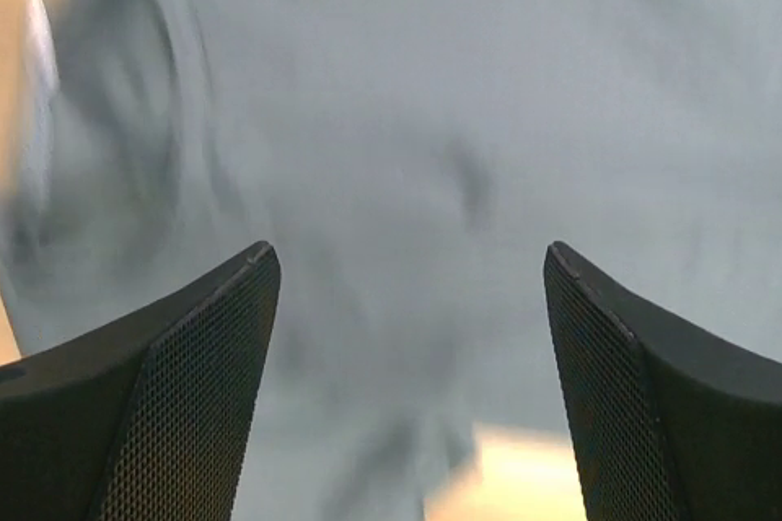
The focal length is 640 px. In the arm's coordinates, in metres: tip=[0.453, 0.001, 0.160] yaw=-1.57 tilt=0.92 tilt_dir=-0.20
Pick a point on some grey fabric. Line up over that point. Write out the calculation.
Grey fabric: at (414, 31)
Where the gripper would land: (342, 224)
Error right in the picture ≈ 0.033 m
Error up in the picture ≈ 0.088 m
Picture right, in the arm's axes = (cos(yaw), sin(yaw)) = (cos(-1.57), sin(-1.57)) = (0.001, -1.000)
Picture up, in the arm's axes = (-sin(yaw), cos(yaw)) = (1.000, 0.001)
Move = error right · picture right + error up · picture up = 0.033 · (0.001, -1.000) + 0.088 · (1.000, 0.001) = (0.088, -0.033) m
Goal = tip + move = (0.453, 0.001) + (0.088, -0.033) = (0.541, -0.032) m
Length of the move = √(0.088² + (-0.033)²) = 0.094 m
Lined up already (within 0.02 m)? 0.094 ≥ 0.02, so no
